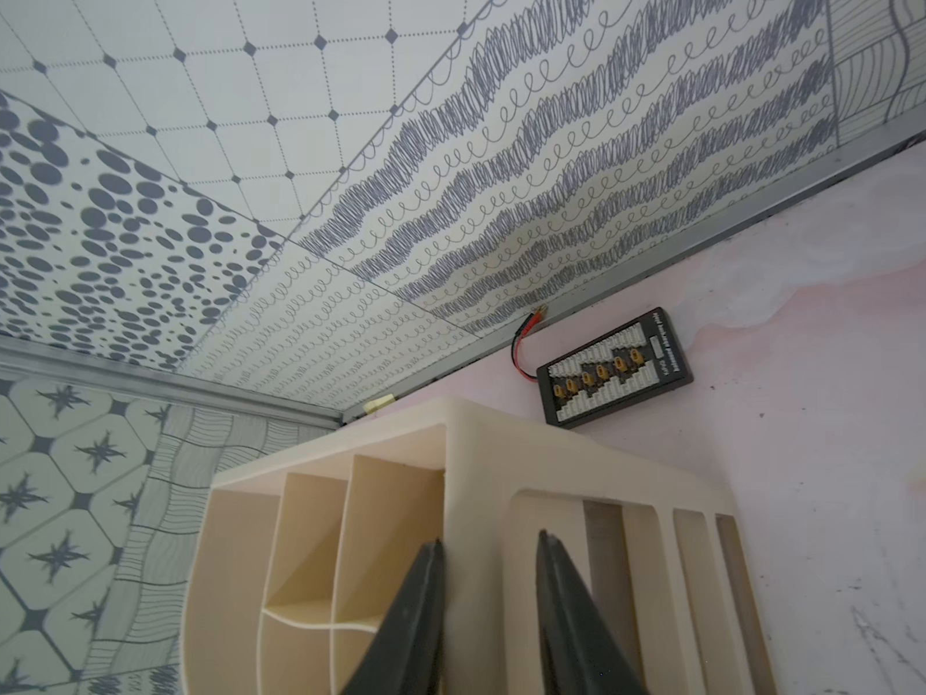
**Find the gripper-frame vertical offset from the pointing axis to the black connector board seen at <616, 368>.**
down: 9.9 cm

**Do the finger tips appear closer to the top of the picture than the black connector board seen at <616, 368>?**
no

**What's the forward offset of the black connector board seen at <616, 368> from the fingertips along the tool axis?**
~25.8 cm

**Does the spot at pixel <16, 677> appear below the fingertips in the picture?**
yes

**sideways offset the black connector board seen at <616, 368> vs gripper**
right: 12.0 cm

